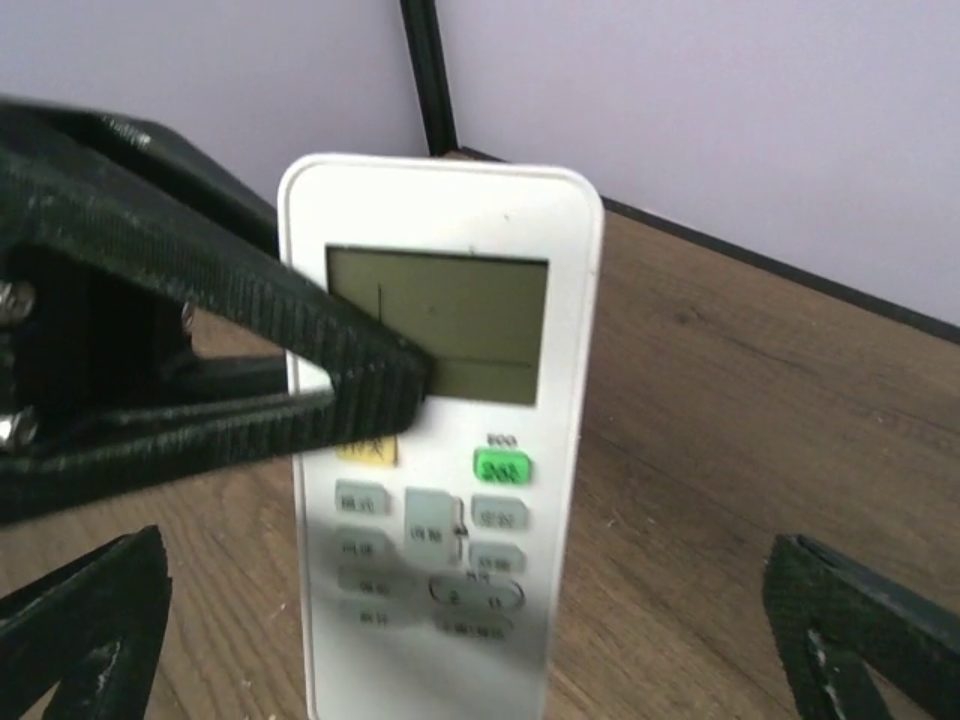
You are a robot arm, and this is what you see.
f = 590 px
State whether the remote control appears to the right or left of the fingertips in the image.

left

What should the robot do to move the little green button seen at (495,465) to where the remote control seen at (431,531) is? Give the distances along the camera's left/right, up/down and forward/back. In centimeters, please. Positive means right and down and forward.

[-1.3, 1.4, 0.7]

